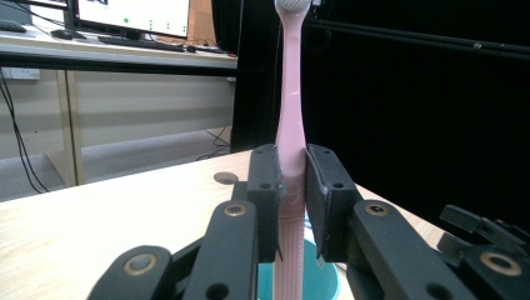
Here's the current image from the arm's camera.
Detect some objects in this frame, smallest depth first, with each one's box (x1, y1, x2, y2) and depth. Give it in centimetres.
1. black computer mouse: [50, 29, 86, 40], 125.3 cm
2. black keyboard: [98, 36, 185, 52], 150.6 cm
3. computer monitor: [72, 0, 190, 39], 162.1 cm

